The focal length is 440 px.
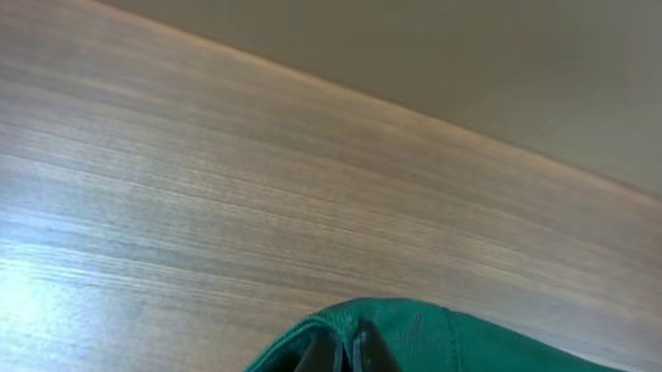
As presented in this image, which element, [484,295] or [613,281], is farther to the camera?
[613,281]

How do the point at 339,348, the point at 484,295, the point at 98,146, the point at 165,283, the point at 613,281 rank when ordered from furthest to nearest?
the point at 613,281
the point at 484,295
the point at 98,146
the point at 165,283
the point at 339,348

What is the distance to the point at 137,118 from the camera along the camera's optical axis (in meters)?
0.426

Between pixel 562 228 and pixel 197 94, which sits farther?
pixel 562 228

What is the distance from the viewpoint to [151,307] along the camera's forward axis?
365 millimetres

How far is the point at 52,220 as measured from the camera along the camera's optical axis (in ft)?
1.224

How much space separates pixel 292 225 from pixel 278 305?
7.7 cm

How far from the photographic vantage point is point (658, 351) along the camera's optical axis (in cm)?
46.8

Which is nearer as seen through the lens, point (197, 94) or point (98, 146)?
point (98, 146)

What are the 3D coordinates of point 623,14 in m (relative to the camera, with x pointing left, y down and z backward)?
(-0.239, -0.141, -0.340)

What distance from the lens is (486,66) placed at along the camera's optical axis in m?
0.425

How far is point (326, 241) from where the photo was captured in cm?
42.4

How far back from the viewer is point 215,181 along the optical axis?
1.380 ft

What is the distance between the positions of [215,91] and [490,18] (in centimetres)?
27.7

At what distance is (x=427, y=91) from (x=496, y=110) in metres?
0.083

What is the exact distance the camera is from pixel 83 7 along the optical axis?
0.459 metres

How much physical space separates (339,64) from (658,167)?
1.345 ft

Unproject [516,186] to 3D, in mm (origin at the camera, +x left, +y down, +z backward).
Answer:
(-223, 1, -508)

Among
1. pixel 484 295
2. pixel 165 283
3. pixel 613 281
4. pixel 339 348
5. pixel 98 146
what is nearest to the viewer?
pixel 339 348

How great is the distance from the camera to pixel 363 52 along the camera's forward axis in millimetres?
448

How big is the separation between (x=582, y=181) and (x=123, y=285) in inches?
20.87

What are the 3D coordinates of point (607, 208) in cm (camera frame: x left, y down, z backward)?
(-35.2, 2.8, -53.2)

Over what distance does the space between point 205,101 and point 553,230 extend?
417 mm
